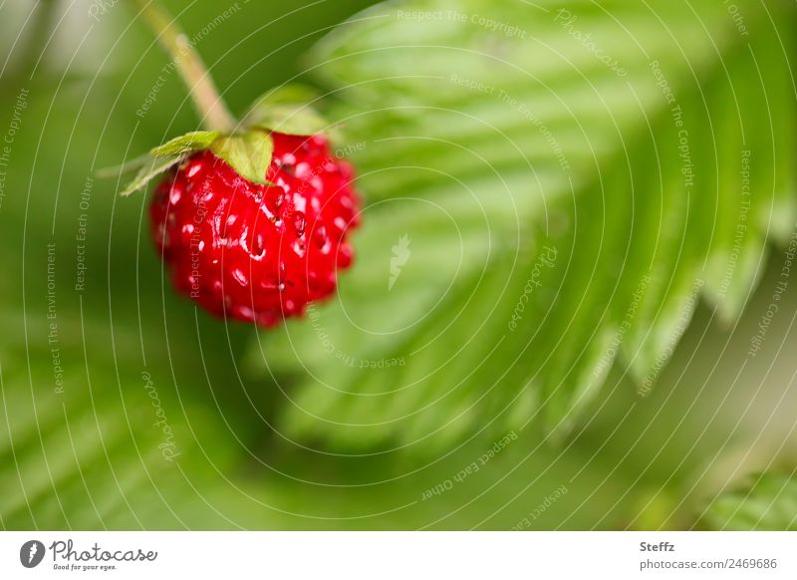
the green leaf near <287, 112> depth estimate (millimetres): 70
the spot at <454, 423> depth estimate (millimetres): 83
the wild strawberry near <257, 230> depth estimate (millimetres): 70
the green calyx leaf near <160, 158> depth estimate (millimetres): 68
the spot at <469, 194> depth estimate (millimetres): 81
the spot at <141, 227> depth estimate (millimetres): 83
